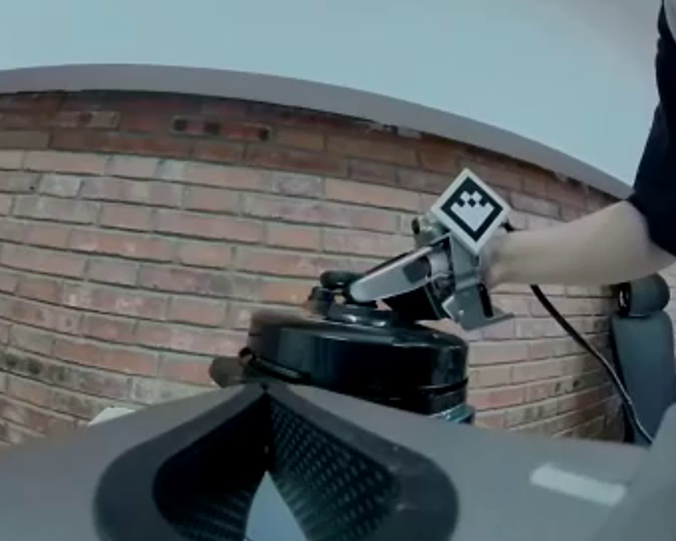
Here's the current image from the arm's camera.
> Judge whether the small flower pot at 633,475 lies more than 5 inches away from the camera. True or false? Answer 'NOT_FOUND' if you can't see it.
NOT_FOUND
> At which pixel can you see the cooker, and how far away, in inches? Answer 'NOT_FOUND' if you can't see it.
366,360, 9.2 inches
